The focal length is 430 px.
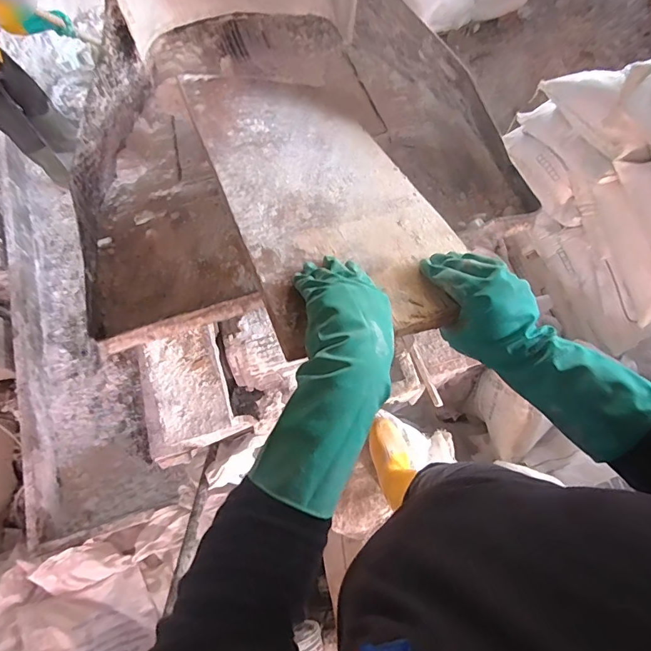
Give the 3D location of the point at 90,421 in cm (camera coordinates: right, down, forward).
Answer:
(-129.1, 53.1, 241.3)

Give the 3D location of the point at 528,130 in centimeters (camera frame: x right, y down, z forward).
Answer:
(92.4, -88.9, 191.7)

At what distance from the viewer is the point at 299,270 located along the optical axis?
1.609 ft

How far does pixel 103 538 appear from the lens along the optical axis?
211.0 centimetres

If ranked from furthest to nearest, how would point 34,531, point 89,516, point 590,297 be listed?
point 89,516 → point 34,531 → point 590,297

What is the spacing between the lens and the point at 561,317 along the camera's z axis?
2.033 m

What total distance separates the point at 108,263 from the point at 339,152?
0.421 m

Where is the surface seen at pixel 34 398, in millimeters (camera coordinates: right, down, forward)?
(-1530, 384, 2308)

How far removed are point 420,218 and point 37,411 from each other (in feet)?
8.012

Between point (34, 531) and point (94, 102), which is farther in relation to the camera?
point (34, 531)

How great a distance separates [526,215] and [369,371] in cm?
46.1

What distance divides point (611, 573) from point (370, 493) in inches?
47.77

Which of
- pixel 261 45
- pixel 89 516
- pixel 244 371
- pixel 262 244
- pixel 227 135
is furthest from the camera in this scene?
pixel 89 516

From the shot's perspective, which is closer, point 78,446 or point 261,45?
point 261,45

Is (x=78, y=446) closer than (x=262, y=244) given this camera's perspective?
No

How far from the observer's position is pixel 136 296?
68.7 cm

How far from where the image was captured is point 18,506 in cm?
212.5

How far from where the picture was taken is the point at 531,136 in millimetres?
1907

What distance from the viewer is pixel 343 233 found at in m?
0.549

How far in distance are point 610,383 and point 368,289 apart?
0.257m

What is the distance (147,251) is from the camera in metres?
0.733

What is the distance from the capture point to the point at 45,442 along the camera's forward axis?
2.272 m

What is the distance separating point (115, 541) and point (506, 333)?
2343 millimetres
